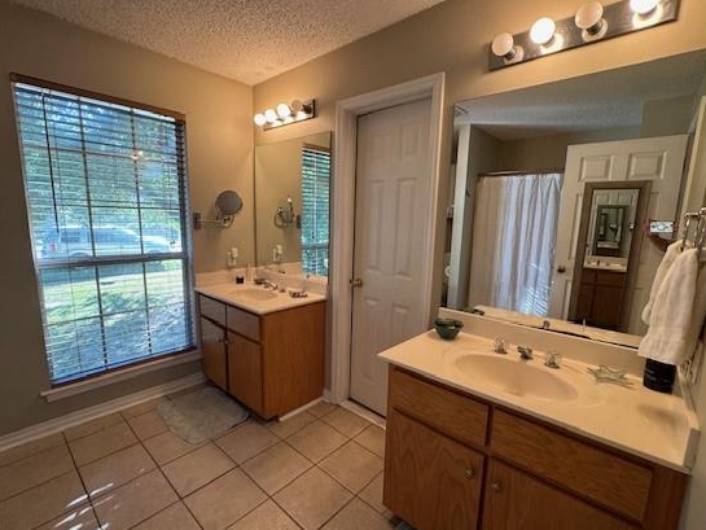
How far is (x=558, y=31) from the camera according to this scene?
1.33 metres

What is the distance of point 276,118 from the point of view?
2.50 m

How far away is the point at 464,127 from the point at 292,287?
5.46ft

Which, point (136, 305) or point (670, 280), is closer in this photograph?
point (670, 280)

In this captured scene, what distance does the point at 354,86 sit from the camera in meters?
2.05

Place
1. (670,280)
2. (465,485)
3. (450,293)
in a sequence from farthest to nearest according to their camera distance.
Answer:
(450,293), (465,485), (670,280)

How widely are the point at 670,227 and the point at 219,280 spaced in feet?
8.94

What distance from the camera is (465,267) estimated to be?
67.4 inches

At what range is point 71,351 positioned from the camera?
210 centimetres

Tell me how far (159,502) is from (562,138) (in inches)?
97.5

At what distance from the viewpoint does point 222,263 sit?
2.72m

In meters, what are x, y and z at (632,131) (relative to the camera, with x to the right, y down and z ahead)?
(1.04, -0.50, 1.25)

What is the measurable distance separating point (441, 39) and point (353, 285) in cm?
150

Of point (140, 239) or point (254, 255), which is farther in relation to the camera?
point (254, 255)

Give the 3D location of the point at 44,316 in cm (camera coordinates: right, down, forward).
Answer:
(-187, 32, 197)

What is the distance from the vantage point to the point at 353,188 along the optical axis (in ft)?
7.38

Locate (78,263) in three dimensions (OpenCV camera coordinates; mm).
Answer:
(-1738, -6, 2063)

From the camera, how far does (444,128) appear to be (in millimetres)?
1703

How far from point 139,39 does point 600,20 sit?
2451 mm

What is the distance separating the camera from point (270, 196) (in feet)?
8.99

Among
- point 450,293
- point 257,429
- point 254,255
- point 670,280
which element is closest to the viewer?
point 670,280

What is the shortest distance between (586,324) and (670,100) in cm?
86

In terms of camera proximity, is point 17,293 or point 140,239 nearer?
point 17,293
